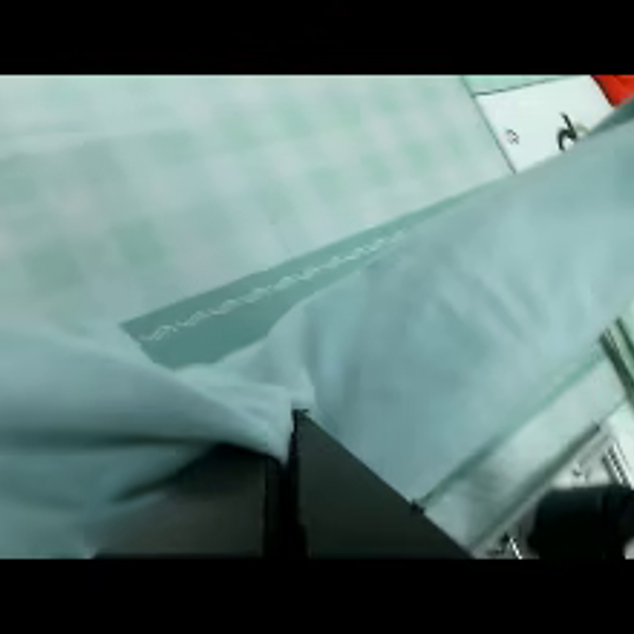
What's the depth to the point at (24,318), in centimetres? Leave out the unit.
50
What's the depth to the point at (182,292), in centimetres? Leave out the unit.
58
What's the depth to the point at (246,142), in centimetres? Leave out the unit.
67
What's the depth to the point at (353,249), in centimetres? Leave out the unit.
71
What's the depth to the point at (182,361), in centimetres? Leave out the unit.
56
What's the depth to the point at (243,266), in centimetres? Leave out the unit.
62
What's the camera depth reading for the point at (243,211), in centimetres? Leave out the unit.
64
